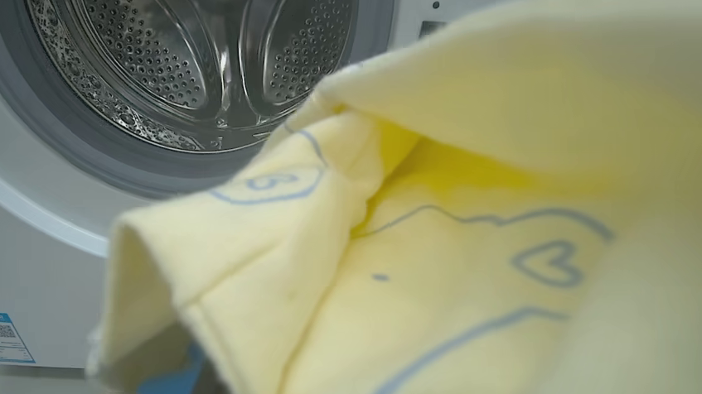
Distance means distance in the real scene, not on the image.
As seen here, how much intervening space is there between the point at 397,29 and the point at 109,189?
11.79 inches

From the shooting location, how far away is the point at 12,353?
45.4 cm

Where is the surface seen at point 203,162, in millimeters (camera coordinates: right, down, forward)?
(-148, -35, 399)

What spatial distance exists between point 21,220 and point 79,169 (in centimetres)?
7.9

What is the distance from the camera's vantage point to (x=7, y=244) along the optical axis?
1.182 feet

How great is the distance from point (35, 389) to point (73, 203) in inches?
12.04

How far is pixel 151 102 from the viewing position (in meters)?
0.42

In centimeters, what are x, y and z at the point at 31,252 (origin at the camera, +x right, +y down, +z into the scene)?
(-32.5, 5.7, 37.0)

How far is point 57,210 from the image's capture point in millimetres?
367

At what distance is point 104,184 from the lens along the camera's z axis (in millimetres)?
365

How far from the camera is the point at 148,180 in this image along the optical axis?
37.2 cm

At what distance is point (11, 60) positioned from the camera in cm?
28.6

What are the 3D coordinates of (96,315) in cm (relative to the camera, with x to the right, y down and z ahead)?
(-29.4, 14.0, 43.3)

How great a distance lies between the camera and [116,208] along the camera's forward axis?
381 mm

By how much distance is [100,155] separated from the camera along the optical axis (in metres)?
0.35
